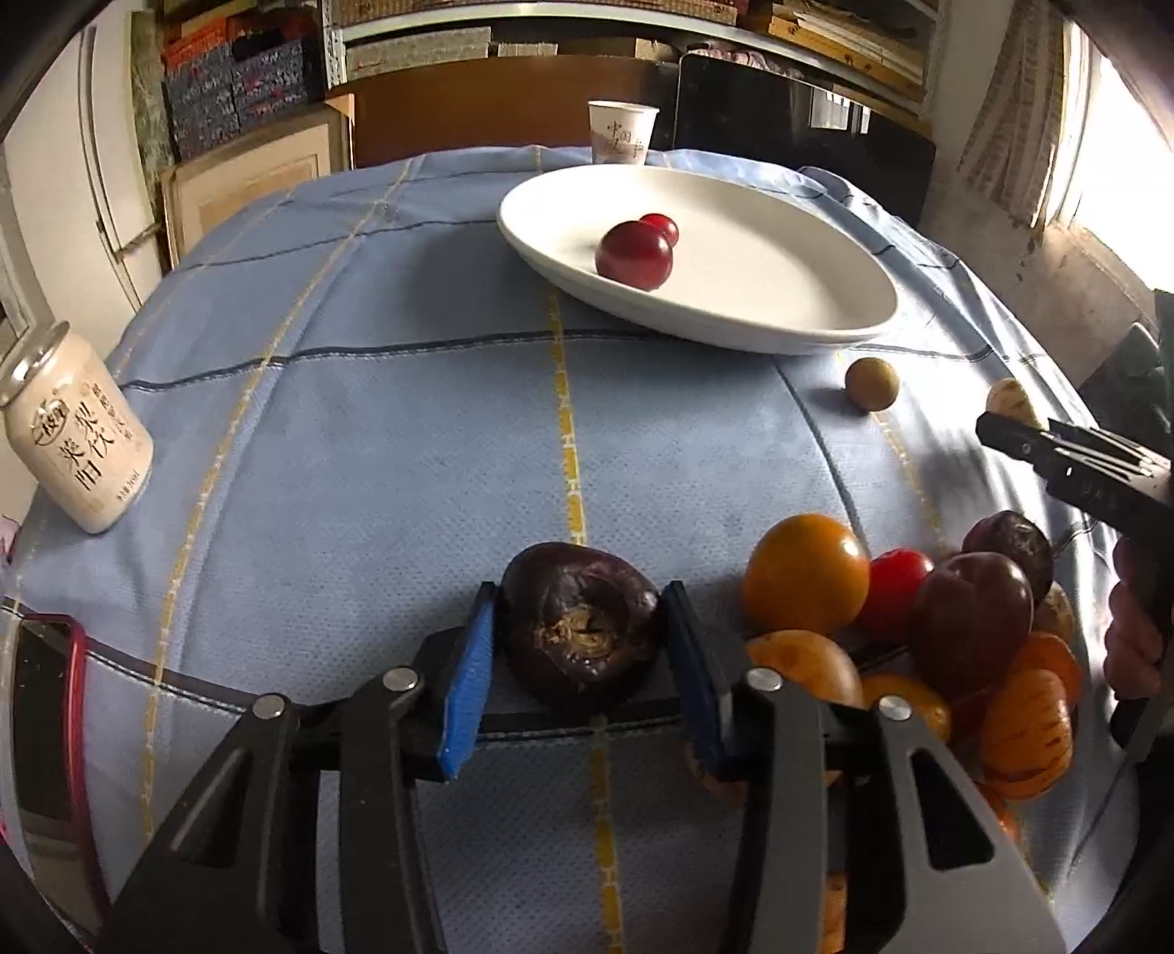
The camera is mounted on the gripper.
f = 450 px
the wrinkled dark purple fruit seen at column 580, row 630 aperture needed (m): 0.041
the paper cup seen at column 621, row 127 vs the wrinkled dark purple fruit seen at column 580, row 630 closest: wrinkled dark purple fruit
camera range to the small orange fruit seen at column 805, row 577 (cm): 10.8
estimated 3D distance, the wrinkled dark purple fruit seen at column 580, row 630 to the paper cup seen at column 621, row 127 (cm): 45.3
